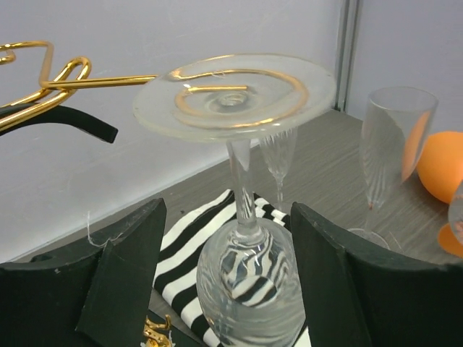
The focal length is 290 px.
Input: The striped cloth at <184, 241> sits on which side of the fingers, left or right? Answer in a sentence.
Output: To grasp the striped cloth at <184, 241>, the jaws have to slide left.
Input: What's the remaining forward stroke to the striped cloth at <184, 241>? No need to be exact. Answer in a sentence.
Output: Projected onto the approach axis, the distance from the fingertips to the striped cloth at <184, 241> comes to 10 cm.
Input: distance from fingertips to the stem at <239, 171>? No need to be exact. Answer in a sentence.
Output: The gap from the gripper tips to the stem at <239, 171> is around 3 cm.
